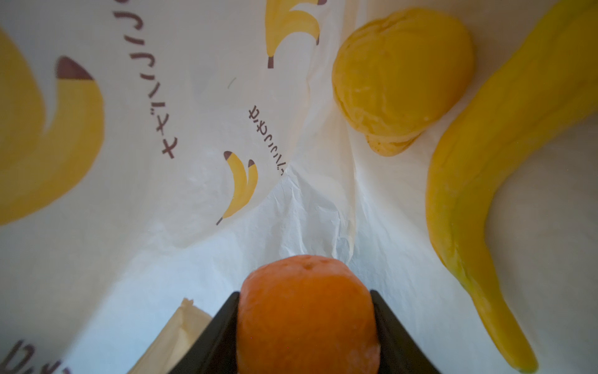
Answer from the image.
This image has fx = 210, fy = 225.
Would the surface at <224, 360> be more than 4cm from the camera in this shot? yes
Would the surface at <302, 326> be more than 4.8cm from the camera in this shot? yes
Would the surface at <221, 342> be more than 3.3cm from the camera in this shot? yes
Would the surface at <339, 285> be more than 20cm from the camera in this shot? no
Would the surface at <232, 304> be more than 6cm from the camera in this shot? yes
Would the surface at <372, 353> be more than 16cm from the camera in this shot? no
